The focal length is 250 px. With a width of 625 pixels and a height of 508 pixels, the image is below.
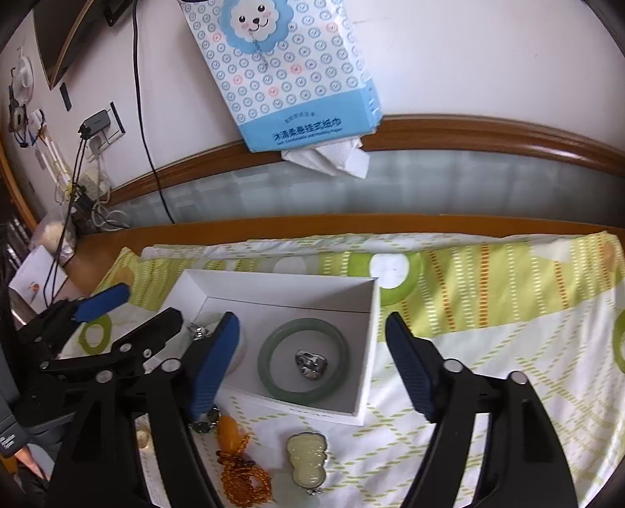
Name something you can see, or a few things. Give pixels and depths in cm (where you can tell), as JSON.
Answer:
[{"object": "green bangle", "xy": [273, 340]}, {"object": "pale pendant", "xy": [308, 457], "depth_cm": 12.2}, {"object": "cloth", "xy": [495, 312], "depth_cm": 15.7}]

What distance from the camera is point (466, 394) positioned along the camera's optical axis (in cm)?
5.4

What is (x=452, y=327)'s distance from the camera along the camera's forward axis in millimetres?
164

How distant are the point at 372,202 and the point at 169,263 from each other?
1.021 ft

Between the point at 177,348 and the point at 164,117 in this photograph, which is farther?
the point at 164,117

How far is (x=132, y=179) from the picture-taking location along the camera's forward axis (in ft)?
1.514

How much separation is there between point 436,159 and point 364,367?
29.3cm

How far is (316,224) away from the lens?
0.313 metres

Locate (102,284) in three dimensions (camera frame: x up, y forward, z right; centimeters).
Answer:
(-4.5, 26.5, -30.6)

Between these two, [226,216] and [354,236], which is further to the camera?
[226,216]

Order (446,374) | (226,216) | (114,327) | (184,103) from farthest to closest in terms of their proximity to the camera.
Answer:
(226,216), (184,103), (114,327), (446,374)

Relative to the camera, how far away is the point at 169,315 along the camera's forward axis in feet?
0.432

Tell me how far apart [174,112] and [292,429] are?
18.73 inches

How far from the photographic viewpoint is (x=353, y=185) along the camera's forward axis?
361mm

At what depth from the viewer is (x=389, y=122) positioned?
0.246m

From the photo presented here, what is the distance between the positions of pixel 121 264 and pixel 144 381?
32.9cm

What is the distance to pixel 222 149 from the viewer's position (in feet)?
1.108

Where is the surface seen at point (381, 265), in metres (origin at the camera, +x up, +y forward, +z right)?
(-0.010, 0.210, 0.060)
